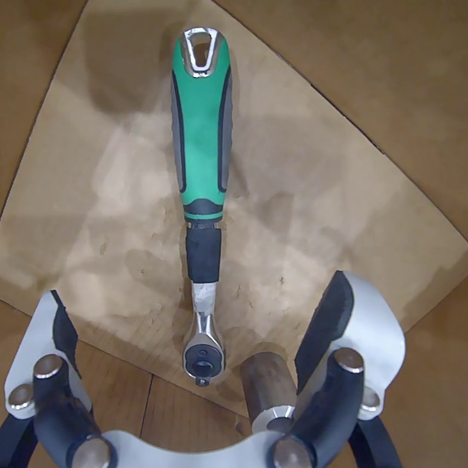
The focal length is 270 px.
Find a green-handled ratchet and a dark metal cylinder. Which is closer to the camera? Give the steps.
Green-handled ratchet: at (201, 82), depth: about 12.2 cm
Dark metal cylinder: at (268, 385), depth: about 18.8 cm
Compare the depths: 12.2 < 18.8
Closer: green-handled ratchet
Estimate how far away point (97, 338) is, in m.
0.21
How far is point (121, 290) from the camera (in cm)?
19.2
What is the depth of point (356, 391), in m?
0.07
